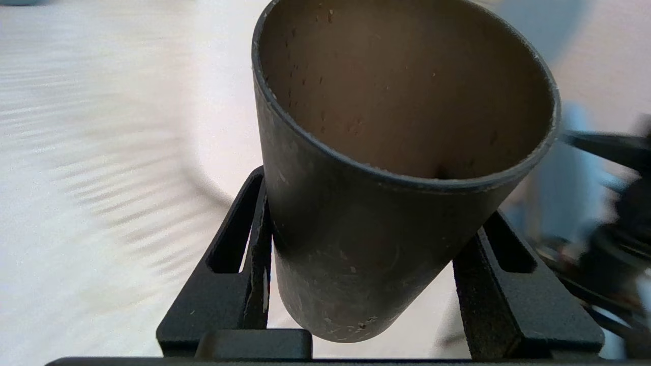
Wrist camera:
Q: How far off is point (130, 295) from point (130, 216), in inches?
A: roughly 3.7 inches
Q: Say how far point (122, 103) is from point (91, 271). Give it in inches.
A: roughly 11.4 inches
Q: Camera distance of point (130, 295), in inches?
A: roughly 11.0 inches
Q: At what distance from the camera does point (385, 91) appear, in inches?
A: roughly 6.3 inches
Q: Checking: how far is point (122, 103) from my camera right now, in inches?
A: roughly 18.9 inches
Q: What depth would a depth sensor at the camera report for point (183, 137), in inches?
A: roughly 17.8 inches
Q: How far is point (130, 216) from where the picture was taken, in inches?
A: roughly 13.4 inches
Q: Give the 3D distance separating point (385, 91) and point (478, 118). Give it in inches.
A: roughly 1.9 inches
